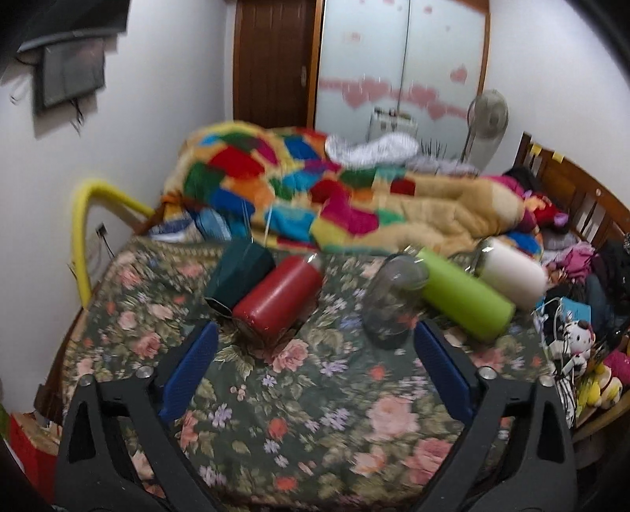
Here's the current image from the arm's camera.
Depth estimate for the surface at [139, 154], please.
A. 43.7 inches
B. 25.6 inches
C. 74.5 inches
A.
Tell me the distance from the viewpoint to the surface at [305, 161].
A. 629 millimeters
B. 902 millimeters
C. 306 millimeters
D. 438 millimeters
B.
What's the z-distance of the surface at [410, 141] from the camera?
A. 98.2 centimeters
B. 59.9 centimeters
A.
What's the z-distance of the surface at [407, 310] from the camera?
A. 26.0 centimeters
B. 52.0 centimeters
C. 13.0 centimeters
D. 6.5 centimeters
A.
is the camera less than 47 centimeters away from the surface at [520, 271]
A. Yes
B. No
A.
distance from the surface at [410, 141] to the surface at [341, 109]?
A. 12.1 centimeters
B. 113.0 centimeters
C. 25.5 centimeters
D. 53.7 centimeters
B.
